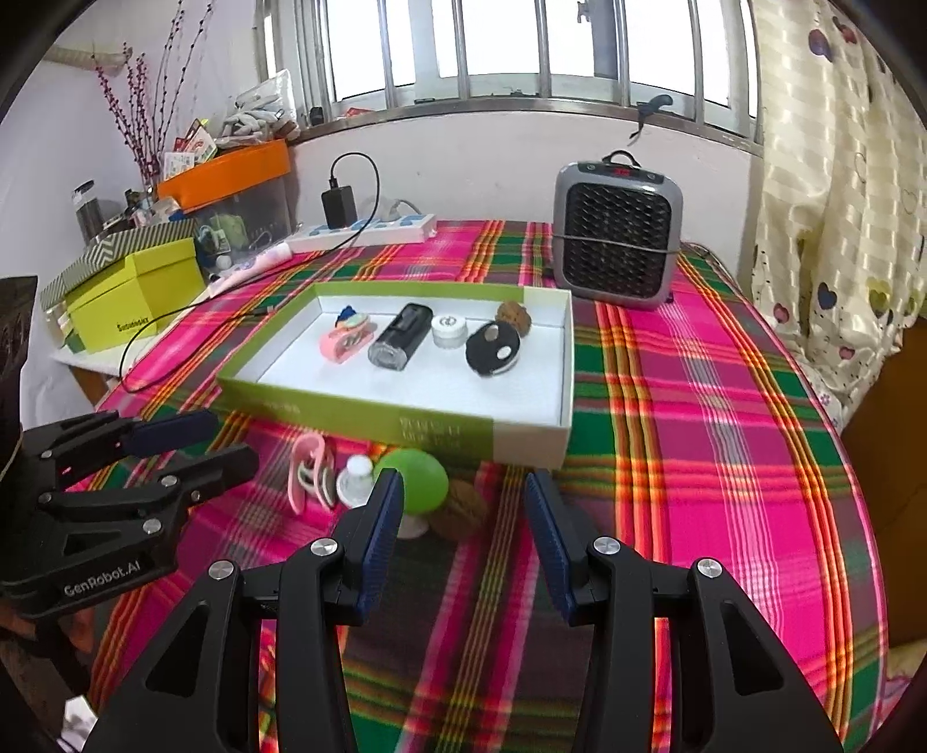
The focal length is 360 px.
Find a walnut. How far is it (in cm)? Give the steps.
Pixel: (514, 317)
Edges: (499, 306), (531, 326)
Apparent span = √((531 - 499)² + (326 - 306)²) = 38 px
Physical span ≈ 2.8 cm
Depth = focal length · physical span / apparent span = 360 · 2.8 / 38 = 26.5 cm
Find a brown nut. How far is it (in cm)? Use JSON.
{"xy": [463, 507], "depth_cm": 15.3}
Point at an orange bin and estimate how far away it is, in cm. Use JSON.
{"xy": [228, 167], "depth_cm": 42.0}
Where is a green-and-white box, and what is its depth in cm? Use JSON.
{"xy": [400, 426], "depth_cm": 19.0}
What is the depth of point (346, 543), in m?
0.08
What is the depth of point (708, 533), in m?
0.14
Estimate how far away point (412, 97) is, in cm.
51.2
